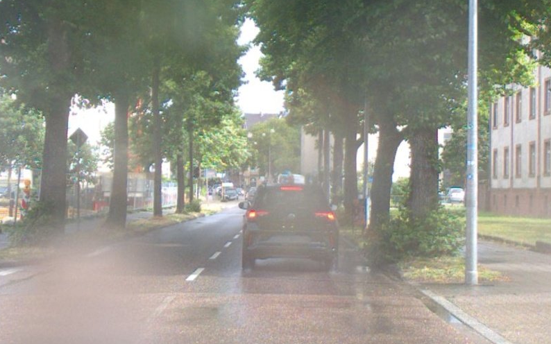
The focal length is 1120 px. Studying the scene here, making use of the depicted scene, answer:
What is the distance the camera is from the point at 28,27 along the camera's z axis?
1103 inches

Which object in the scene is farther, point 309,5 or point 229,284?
point 309,5

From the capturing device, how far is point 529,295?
14759 millimetres

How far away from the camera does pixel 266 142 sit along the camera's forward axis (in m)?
19.7

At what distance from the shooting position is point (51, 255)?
24.2 metres

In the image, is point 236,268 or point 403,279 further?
point 236,268

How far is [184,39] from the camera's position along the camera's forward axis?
35358mm

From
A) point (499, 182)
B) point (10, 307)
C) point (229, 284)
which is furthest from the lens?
point (499, 182)

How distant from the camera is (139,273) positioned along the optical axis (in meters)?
19.6

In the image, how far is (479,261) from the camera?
68.8ft

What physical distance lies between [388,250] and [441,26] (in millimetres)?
4250

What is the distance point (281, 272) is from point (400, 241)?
3094 mm

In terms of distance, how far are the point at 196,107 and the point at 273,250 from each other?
4470 cm

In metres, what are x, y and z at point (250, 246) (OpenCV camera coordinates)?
(-0.44, 1.25, 19.69)

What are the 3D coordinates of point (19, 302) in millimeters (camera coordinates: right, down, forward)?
(-3296, 1598, 14463)

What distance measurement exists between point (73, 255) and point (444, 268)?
33.2ft

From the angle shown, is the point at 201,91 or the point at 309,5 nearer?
the point at 309,5

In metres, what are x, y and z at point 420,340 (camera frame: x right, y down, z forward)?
(1.37, 1.53, 10.58)

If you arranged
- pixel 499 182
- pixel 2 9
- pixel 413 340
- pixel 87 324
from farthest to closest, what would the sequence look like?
1. pixel 499 182
2. pixel 2 9
3. pixel 87 324
4. pixel 413 340

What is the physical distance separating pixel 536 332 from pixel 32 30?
18911mm

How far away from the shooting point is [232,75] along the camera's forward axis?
5384cm

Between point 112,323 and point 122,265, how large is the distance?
9317 millimetres

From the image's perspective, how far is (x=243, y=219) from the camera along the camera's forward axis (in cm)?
1964
